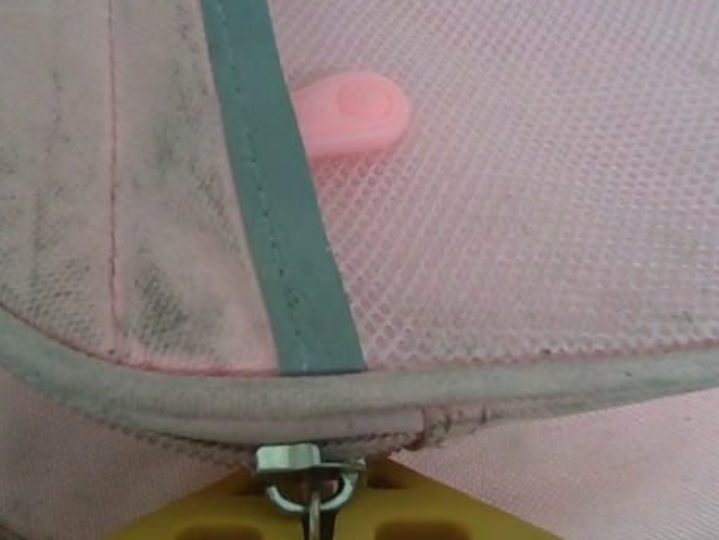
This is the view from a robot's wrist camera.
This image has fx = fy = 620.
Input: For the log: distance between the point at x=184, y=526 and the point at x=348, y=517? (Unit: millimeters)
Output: approx. 19 millimeters
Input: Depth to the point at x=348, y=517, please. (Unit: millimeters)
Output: approx. 72 millimeters
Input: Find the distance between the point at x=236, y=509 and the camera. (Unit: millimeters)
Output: approx. 74 millimeters
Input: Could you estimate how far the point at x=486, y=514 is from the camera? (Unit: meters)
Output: approx. 0.073 meters
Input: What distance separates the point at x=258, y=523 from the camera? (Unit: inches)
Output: approx. 2.8 inches
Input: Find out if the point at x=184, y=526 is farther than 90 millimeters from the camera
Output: no
